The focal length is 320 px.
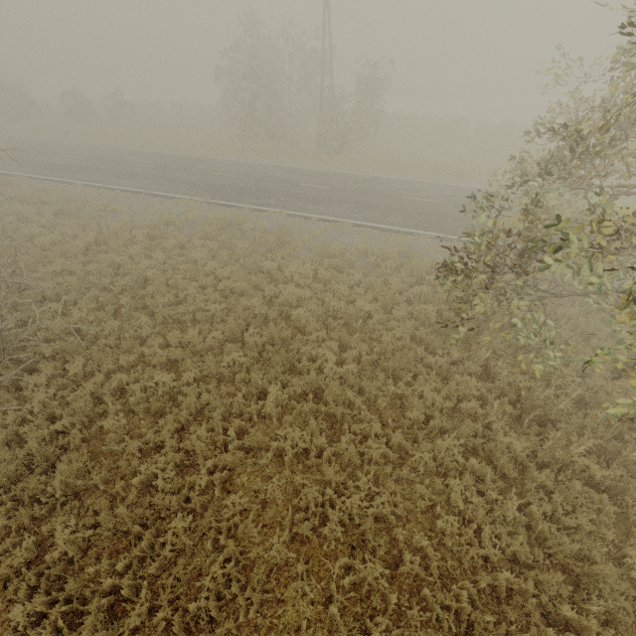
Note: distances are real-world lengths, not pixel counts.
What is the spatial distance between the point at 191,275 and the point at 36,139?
90.2 ft

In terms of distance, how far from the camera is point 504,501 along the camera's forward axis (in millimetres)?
5598

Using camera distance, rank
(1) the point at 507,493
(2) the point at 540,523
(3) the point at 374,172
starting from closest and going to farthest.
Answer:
1. (2) the point at 540,523
2. (1) the point at 507,493
3. (3) the point at 374,172

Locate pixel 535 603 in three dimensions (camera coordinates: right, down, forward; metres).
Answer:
(3.21, 4.22, 4.70)

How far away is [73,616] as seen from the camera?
480 centimetres

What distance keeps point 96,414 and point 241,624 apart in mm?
5208

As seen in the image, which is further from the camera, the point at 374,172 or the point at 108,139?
the point at 108,139

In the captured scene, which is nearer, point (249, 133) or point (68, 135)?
point (249, 133)

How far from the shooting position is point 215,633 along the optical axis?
4676 mm

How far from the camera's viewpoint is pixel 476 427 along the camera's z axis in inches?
279

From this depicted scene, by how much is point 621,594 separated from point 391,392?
478cm

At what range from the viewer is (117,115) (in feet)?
107

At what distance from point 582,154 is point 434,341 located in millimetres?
5013

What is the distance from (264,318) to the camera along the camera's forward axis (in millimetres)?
9992

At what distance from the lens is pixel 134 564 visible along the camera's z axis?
5043mm

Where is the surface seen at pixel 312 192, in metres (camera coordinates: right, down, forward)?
(-0.30, -6.86, 17.34)

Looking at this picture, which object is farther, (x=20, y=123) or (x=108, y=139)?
(x=20, y=123)

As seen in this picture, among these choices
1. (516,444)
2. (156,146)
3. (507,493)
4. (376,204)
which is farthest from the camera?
(156,146)

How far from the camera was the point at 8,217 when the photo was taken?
1446 centimetres

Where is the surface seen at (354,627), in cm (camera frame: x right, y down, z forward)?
(54, 462, 474)

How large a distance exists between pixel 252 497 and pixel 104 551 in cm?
254
